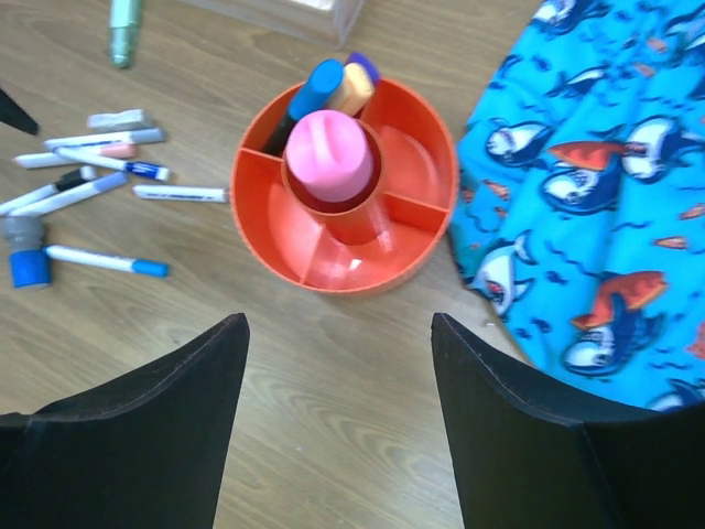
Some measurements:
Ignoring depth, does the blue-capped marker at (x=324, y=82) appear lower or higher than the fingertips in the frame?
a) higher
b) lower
a

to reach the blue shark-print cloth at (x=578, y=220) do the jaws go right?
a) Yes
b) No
a

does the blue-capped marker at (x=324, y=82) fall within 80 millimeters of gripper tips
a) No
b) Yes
a

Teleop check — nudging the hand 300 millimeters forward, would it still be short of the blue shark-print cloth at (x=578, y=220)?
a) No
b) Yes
a

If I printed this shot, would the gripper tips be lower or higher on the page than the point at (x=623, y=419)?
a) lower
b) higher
b

